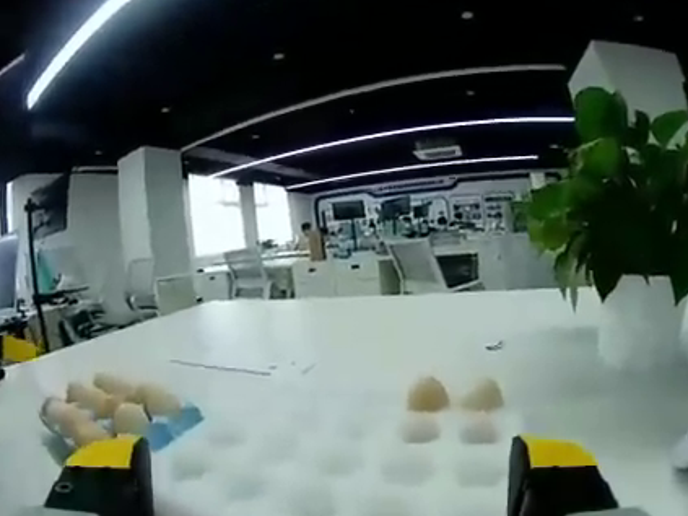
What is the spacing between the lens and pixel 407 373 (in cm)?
45.7

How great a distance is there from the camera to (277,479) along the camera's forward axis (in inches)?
8.23

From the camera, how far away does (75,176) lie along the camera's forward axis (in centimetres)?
360.9

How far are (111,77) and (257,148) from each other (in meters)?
2.909

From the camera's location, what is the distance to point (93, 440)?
221mm

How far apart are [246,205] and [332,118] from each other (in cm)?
189.3

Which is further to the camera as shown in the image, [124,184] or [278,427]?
[124,184]

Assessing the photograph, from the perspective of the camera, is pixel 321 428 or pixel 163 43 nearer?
pixel 321 428

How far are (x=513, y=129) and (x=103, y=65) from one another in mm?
5082

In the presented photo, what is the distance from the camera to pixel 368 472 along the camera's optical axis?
0.211m

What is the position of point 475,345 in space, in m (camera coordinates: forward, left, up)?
(0.527, -0.220, -0.143)

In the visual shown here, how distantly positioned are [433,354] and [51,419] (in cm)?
55.0

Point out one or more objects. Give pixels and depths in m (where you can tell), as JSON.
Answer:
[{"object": "white pot", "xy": [641, 323]}, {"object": "white moulded egg tray", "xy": [326, 490], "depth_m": 0.194}]

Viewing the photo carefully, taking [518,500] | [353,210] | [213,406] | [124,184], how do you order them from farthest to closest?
1. [353,210]
2. [124,184]
3. [213,406]
4. [518,500]

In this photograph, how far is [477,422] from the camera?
0.255 meters

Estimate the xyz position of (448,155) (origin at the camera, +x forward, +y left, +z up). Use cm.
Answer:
(471.6, -152.3, 151.4)

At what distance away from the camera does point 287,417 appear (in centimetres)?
30.8

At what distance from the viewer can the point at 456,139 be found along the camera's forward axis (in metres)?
4.693
